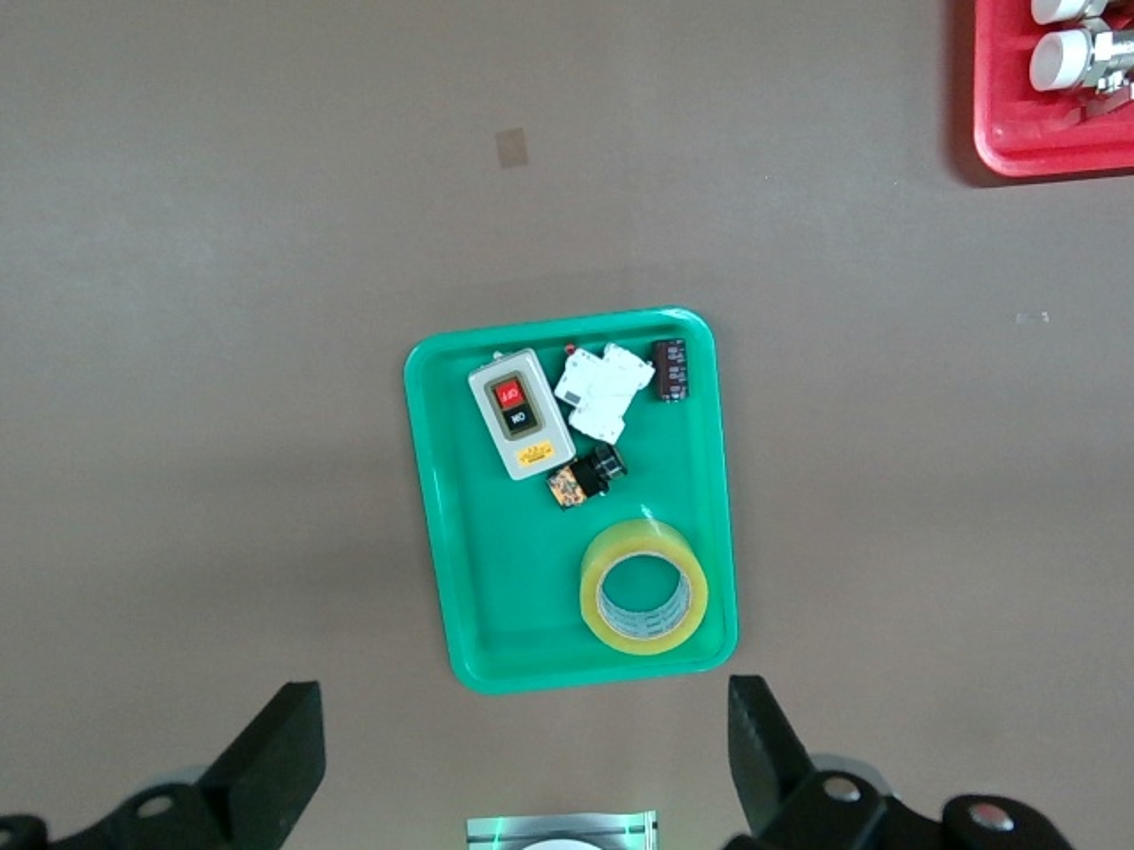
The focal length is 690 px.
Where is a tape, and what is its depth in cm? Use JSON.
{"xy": [640, 633], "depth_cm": 61.2}
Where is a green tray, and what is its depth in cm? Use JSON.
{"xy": [505, 544], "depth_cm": 63.4}
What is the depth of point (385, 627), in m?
0.65
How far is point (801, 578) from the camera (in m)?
0.64
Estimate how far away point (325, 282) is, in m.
0.59
